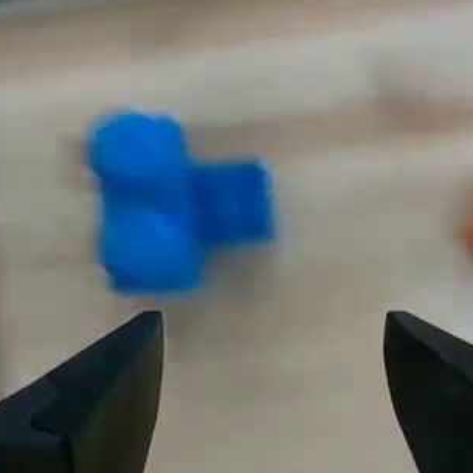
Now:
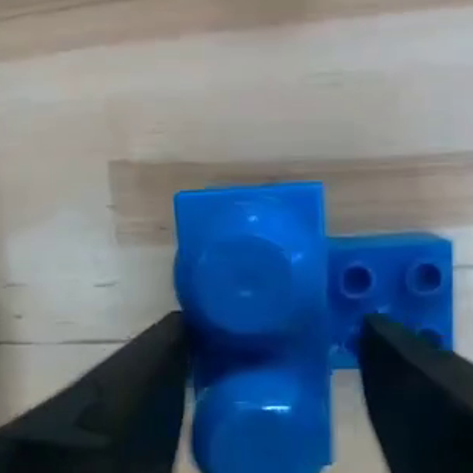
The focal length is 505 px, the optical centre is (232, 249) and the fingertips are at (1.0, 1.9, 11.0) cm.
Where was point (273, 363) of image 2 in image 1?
[152, 207]
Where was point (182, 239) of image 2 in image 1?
[94, 139]
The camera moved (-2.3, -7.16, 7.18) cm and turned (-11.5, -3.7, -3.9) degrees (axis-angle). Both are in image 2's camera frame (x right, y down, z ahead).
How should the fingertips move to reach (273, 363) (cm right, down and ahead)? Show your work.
In image 1: (152, 207)
Lens distortion: small
Without the rotation = (152, 207) rotated by (11.5, 3.7, 3.9) degrees = (189, 98)
Shift in y = 98 - 363 = -265 px
Pixels from centre = 98 - 249 = -151 px
Depth = (focal length × move down - pixels from centre × move ahead) / shift = (505 × (-7.16) - (-151) × 7.18) / (-265) = (-3615.8 - (-1084.18)) / (-265) = -2531.62 / (-265) = 9.6 cm
Right of the camera = (x - centre x) × depth / focal length = (273 - 232) × 9.6 / 505 = 0.8 cm
Down from the camera = (y - centre y) × depth / focal length = (363 - 249) × 9.6 / 505 = 2.2 cm
Offset = (right, down, depth) - fingertips = (0.8, 2.2, 9.6) - (1.0, 1.9, 11.0) = (-0.2, 0.3, -1.4) cm
If I closed now, would that point be between the fingertips? yes
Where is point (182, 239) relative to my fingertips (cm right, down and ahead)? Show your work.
In image 1: (94, 139)
Lens distortion: small
Without the rotation = (94, 139) rotated by (11.5, 3.7, 3.9) degrees = (132, 20)
Shift in y = 20 - 239 = -219 px
Pixels from centre = 20 - 249 = -229 px
Depth = (focal length × move down - pixels from centre × move ahead) / shift = (505 × (-7.16) - (-229) × 7.18) / (-219) = (-3615.8 - (-1644.22)) / (-219) = -1971.58 / (-219) = 9.0 cm
Right of the camera = (x - centre x) × depth / focal length = (182 - 232) × 9.0 / 505 = -0.9 cm
Down from the camera = (y - centre y) × depth / focal length = (239 - 249) × 9.0 / 505 = -0.2 cm
Offset = (right, down, depth) - fingertips = (-0.9, -0.2, 9.0) - (1.0, 1.9, 11.0) = (-1.9, -2.1, -2.0) cm
If I closed now, would that point be between the fingertips? no
